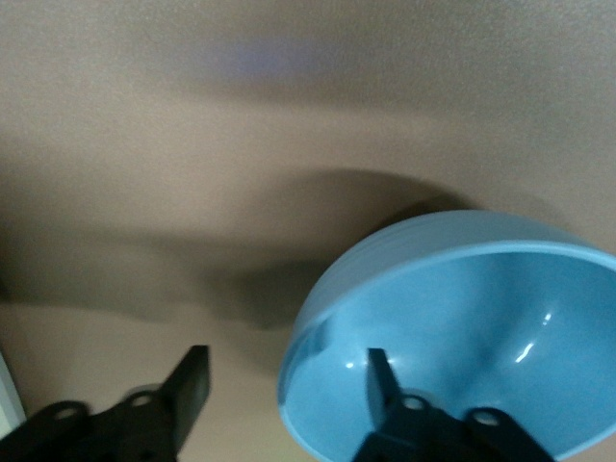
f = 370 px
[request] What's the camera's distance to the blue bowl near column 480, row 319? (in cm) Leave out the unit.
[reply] 17.9
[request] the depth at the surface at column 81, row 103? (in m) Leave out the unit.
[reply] 0.129
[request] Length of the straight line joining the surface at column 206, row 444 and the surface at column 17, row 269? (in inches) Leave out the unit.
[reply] 6.5
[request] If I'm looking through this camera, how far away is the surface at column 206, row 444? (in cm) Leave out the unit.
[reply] 25.4
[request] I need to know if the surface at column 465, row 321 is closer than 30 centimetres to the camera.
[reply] yes
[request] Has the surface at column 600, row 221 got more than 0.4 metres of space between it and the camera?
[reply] no
